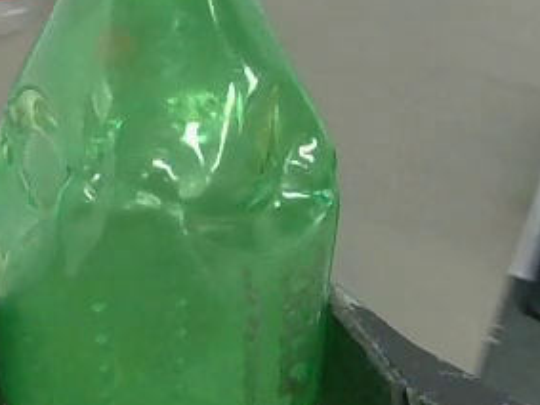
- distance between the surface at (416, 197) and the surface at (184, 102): 43.6 cm
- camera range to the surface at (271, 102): 11.4 cm
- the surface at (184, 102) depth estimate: 10.6 cm
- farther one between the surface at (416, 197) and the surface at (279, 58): the surface at (416, 197)
